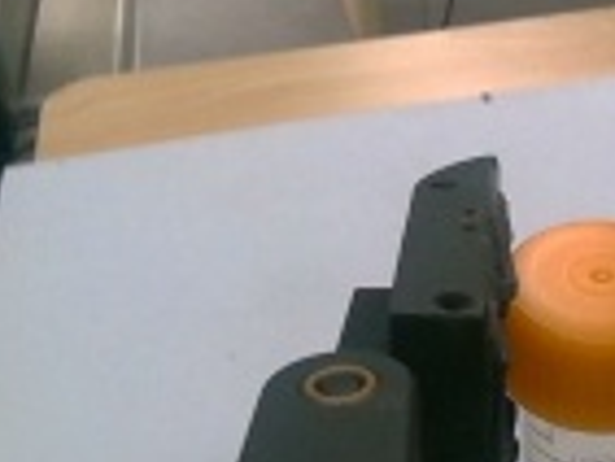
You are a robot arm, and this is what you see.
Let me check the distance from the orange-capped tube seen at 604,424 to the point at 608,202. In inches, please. 11.1 inches.
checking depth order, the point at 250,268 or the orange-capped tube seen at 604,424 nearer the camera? The orange-capped tube seen at 604,424.
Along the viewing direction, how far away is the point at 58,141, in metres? 0.463 metres.
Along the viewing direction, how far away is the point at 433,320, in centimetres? 7.4 centimetres.
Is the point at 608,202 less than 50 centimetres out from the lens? Yes.
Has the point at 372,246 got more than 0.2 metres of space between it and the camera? Yes.
